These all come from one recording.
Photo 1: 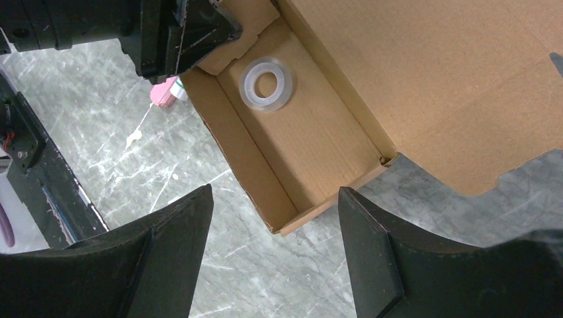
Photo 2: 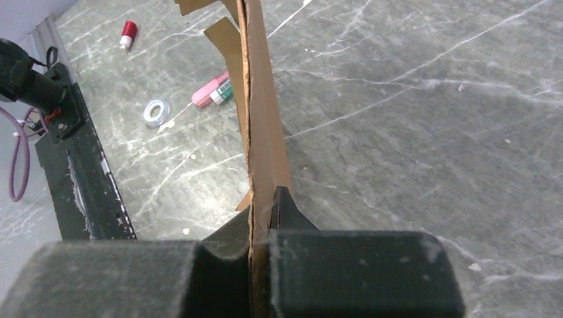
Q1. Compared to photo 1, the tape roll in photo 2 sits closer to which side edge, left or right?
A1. left

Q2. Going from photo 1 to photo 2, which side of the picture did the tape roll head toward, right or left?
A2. left

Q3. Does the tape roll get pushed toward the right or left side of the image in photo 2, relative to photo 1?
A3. left

